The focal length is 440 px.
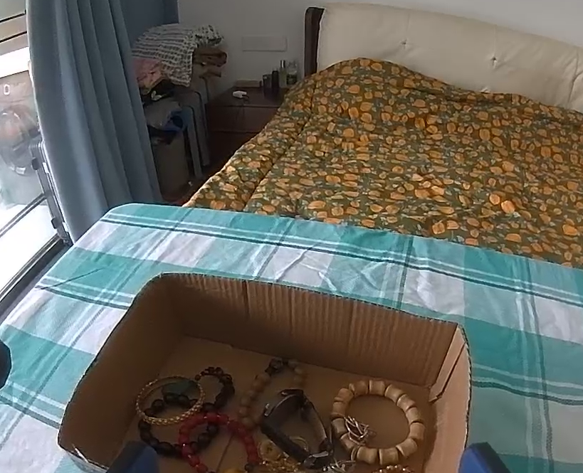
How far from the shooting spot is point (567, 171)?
4.994ft

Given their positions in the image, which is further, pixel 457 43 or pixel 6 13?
pixel 6 13

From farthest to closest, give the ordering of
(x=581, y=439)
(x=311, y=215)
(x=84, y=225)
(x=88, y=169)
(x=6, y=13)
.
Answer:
(x=6, y=13) → (x=84, y=225) → (x=88, y=169) → (x=311, y=215) → (x=581, y=439)

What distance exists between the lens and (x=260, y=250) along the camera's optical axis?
0.596 meters

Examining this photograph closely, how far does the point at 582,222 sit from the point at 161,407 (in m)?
1.383

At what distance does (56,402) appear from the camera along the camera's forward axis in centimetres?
38.7

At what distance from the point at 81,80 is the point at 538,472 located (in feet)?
5.843

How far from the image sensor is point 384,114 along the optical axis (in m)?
1.785

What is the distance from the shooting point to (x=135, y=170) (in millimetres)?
1880

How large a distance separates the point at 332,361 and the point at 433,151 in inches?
53.98

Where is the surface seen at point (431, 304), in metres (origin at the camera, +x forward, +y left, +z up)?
(0.497, -0.165, -0.078)

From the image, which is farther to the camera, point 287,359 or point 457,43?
point 457,43

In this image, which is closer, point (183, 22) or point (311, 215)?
point (311, 215)

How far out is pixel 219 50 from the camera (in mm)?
2261

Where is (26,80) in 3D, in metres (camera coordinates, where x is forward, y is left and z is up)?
(1.981, 1.425, 0.930)

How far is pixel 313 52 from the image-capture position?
214.8cm

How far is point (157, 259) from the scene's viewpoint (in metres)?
0.589

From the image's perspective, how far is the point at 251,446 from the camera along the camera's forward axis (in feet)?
1.123

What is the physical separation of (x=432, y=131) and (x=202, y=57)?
125.2cm

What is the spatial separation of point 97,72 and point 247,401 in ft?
5.307

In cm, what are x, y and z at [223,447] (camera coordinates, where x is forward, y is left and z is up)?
(34.5, 6.1, -18.1)

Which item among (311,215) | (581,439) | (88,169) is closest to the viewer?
(581,439)

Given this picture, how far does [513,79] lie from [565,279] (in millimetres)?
1629
